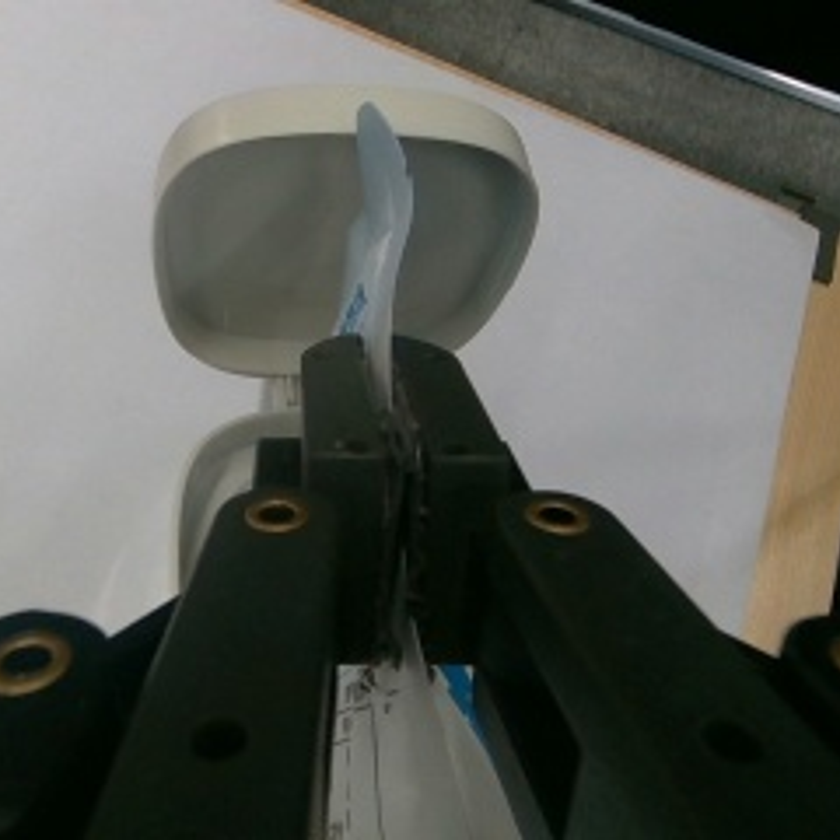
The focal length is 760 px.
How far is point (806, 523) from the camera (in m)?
0.31
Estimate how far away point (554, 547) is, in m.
0.07
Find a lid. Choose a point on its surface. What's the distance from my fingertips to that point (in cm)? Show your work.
Where the fingertips would meet: pixel (390, 463), depth ≈ 11.2 cm
Lid: pixel (257, 173), depth ≈ 13.4 cm
Forward = object depth - fingertip depth = 13.4 - 11.2 = 2.2 cm
Right of the fingertips ≈ -2.1 cm
Down from the fingertips ≈ -5.0 cm
Total distance = sqrt(forward^2 + right^2 + down^2) = sqrt(2.2^2 + (-2.1)^2 + (-5.0)^2) = 5.9 cm
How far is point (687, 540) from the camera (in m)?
0.29
